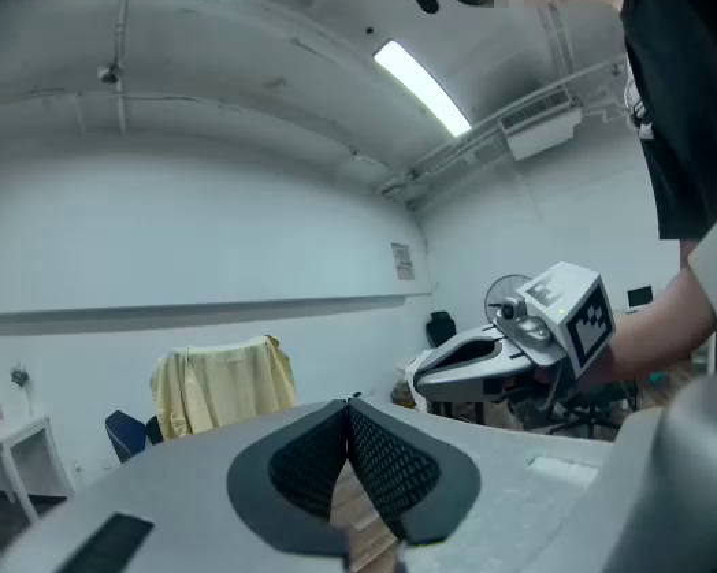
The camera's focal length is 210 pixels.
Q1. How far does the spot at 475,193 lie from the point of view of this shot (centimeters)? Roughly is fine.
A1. 265cm

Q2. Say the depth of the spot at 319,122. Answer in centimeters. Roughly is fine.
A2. 181cm

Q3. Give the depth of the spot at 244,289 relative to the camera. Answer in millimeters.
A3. 1492mm

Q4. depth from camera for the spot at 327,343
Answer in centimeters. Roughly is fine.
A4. 196cm

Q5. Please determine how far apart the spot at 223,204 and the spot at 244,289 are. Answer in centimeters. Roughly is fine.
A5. 76cm

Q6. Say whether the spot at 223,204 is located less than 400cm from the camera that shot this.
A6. yes

